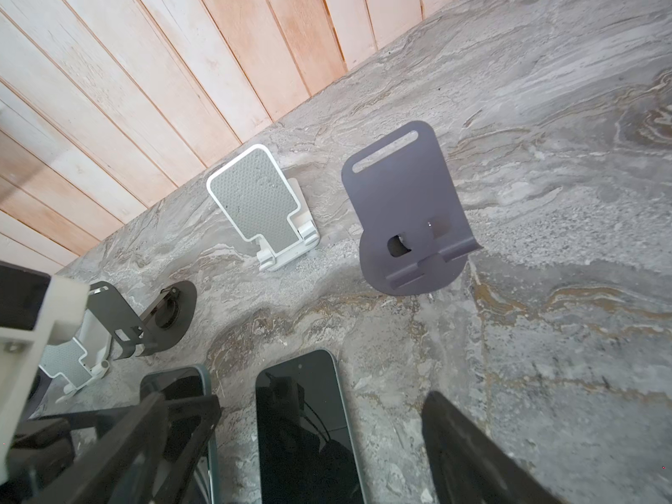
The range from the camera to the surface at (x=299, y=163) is 365 millimeters.
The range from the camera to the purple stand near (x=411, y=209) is 185 millimeters.
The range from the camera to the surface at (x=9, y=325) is 112 millimeters.
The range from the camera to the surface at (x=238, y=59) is 387 millimeters.
